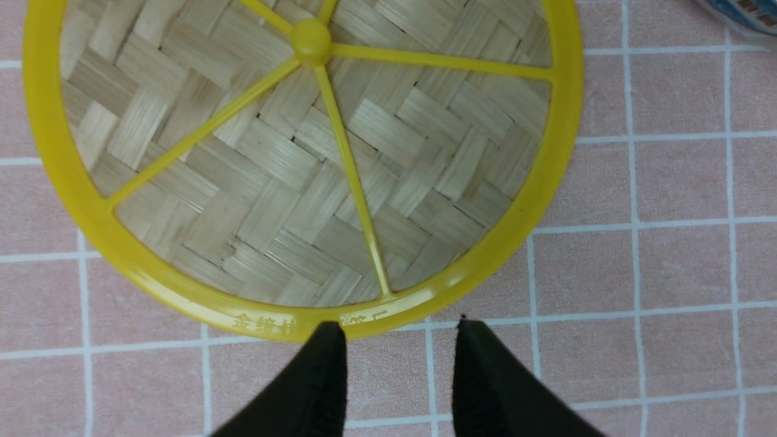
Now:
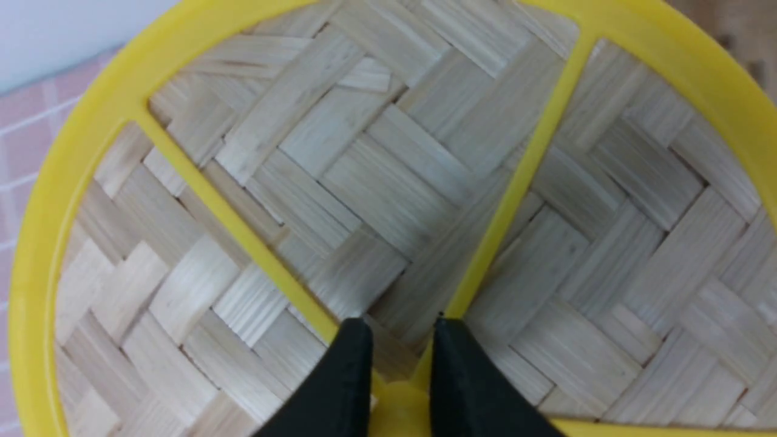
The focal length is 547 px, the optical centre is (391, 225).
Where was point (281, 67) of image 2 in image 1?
out of view
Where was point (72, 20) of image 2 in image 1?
out of view
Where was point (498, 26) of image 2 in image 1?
out of view
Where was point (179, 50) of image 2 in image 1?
out of view
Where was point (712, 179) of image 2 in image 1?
out of view
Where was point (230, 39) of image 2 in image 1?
out of view
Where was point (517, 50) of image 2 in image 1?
out of view
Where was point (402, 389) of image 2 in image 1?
moved
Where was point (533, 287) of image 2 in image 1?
out of view
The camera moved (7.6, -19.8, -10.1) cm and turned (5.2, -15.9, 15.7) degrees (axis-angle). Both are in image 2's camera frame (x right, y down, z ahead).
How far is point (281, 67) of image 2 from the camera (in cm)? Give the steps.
In image 1: out of view, so can't triangulate
Depth by eye: about 14.7 cm
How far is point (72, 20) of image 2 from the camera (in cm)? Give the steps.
In image 1: out of view, so can't triangulate
Depth by eye: about 31.0 cm
